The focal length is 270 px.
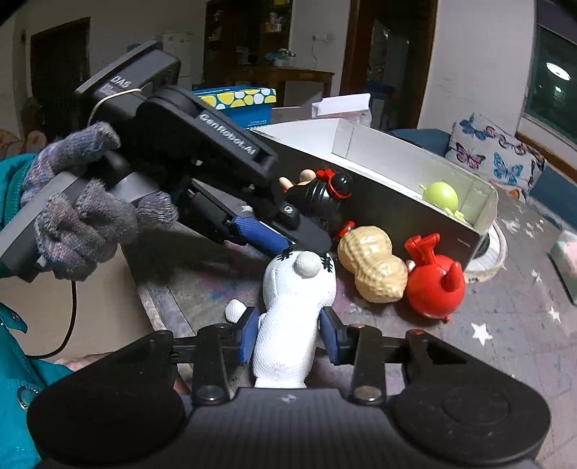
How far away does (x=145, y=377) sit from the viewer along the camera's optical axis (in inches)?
2.23

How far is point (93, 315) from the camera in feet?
3.106

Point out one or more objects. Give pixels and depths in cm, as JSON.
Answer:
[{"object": "long box", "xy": [379, 151], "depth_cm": 39.1}, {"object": "star-print table", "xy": [504, 334], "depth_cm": 18.1}]

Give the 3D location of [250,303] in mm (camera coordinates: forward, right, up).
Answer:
(199, -29, -41)

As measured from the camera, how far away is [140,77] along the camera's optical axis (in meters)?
0.129

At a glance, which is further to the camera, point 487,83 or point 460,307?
point 487,83

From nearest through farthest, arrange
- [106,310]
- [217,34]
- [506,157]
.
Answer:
[106,310] → [506,157] → [217,34]

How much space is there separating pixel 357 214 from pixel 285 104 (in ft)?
10.277

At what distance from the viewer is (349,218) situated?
25.8 centimetres

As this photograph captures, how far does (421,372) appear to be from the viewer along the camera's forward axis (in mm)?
59

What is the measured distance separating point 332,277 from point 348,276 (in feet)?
0.212

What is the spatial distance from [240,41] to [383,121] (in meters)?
2.564

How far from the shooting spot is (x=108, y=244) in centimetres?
13.5

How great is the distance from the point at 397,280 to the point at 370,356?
12.7 cm

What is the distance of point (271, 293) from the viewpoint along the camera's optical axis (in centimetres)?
14.8

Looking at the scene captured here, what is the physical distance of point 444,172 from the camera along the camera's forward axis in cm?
32.9

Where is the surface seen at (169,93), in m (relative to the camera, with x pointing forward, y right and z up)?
(0.115, -0.063, 0.083)

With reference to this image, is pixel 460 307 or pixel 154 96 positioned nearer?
pixel 154 96
